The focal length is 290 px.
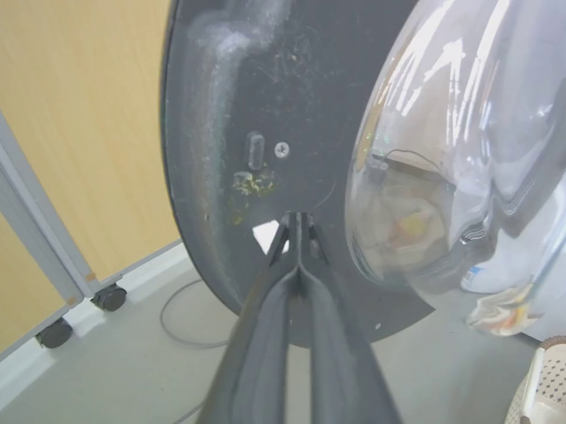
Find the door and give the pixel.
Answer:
(262, 88)

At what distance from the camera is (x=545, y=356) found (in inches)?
16.05

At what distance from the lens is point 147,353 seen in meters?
0.650

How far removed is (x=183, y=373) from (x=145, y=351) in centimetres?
11.5

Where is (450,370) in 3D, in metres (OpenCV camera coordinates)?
(0.321, 0.306, 0.527)

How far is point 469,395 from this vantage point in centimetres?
48.6

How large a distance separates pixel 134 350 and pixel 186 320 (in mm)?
120

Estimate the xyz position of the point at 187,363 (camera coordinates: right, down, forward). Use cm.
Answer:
(-19.8, 31.7, 61.7)

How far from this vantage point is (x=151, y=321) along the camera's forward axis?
72.2cm

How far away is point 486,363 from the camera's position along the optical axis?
524mm

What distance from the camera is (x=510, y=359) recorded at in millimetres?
518

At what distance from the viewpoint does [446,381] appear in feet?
1.680

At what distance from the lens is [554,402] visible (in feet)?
1.397
